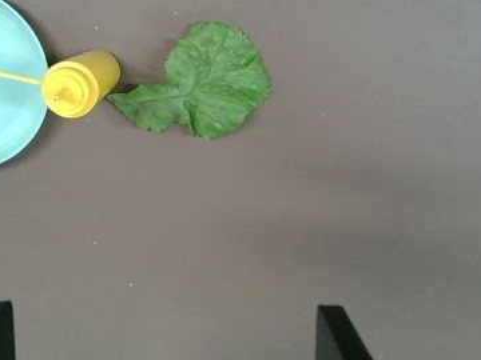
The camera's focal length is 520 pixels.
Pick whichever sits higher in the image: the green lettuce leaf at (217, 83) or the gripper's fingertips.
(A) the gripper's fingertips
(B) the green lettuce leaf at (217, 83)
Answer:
B
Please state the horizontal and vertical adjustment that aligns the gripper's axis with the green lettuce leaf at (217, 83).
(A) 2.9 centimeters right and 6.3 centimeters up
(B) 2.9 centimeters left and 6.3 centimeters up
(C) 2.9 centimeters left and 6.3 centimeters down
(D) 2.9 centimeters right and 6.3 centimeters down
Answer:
A
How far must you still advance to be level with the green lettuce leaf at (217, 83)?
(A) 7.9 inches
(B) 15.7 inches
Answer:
B
